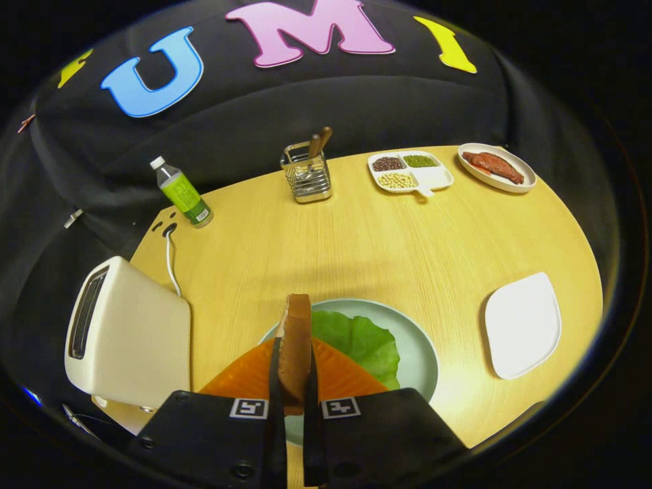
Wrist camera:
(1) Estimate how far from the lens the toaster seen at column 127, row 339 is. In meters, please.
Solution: 0.14
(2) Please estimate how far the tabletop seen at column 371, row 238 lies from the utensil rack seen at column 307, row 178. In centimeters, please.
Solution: 18
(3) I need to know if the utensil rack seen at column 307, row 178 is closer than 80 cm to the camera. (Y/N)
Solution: Y.
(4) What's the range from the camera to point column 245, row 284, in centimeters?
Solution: 33
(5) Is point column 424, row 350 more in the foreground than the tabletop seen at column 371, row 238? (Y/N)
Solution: Y.
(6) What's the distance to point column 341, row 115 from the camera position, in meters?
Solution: 0.50
